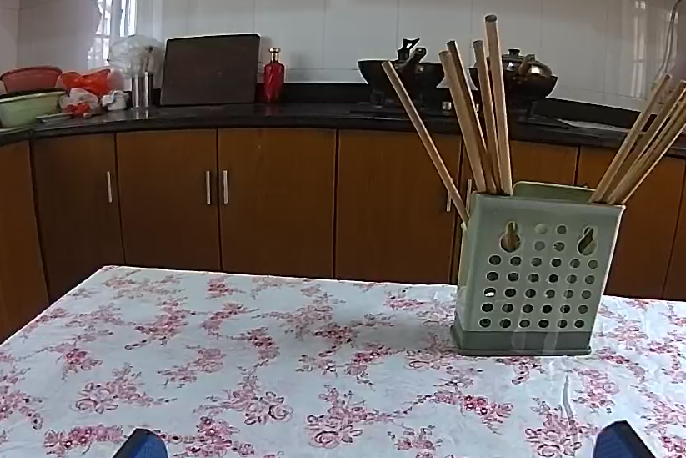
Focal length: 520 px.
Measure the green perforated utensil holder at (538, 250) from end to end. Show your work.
True size ≈ 15.2 cm
Edge pixels: (528, 354), (546, 183)
Size in the image = √((546 - 528)² + (354 - 183)²) = 172 px
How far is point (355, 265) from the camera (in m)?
1.63
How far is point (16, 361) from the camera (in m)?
0.35
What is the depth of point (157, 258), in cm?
162.3
